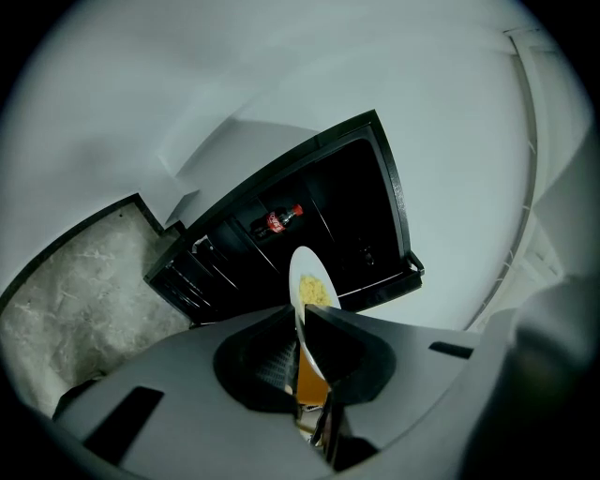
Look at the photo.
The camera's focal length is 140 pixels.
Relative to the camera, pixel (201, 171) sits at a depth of 21.0 inches.
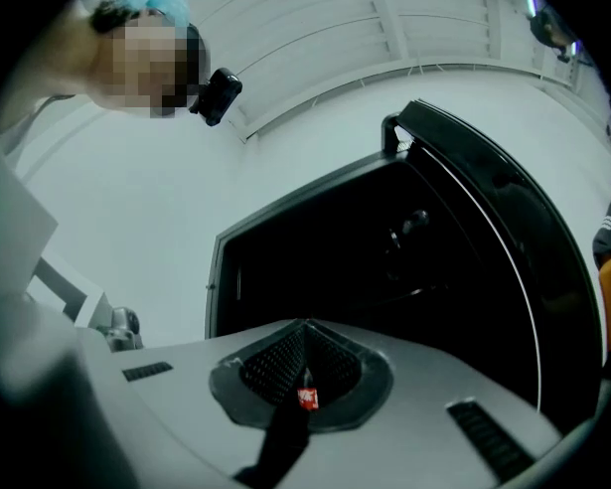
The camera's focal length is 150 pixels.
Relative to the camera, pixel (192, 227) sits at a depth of 23.7 inches.
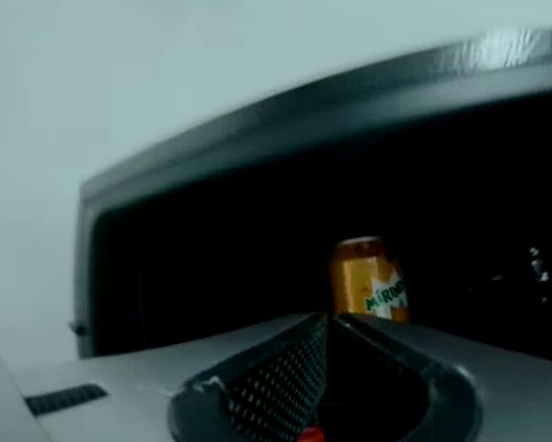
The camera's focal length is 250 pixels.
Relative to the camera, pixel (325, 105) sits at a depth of 3.5 inches.
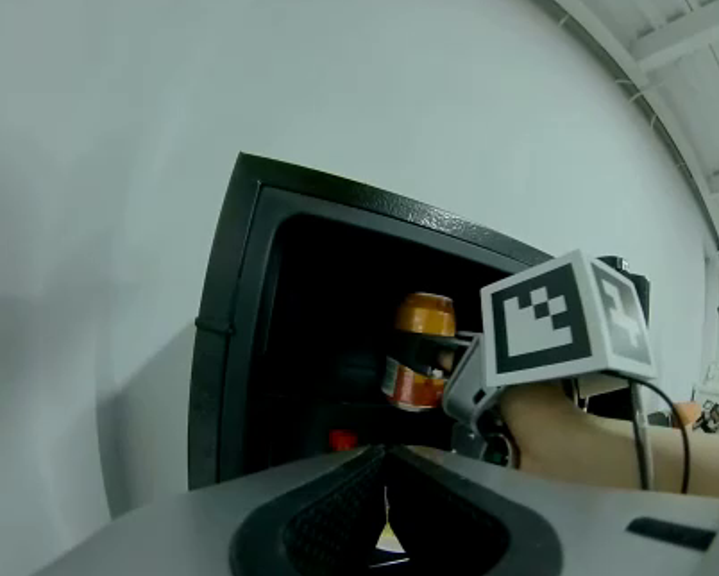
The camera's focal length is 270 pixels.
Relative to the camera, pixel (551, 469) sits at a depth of 4.6 inches.
